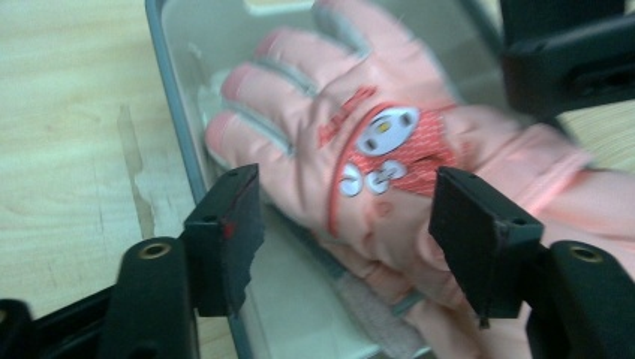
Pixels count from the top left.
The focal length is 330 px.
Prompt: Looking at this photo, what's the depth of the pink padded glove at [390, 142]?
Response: 12.6cm

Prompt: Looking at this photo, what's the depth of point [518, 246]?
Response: 6.7cm

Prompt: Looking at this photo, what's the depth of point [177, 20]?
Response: 18.5cm

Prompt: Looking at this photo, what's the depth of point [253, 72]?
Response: 16.1cm

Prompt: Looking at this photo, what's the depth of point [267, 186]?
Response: 13.7cm

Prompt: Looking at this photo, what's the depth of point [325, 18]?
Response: 16.3cm

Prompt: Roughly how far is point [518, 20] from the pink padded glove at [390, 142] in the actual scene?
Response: 7.2cm

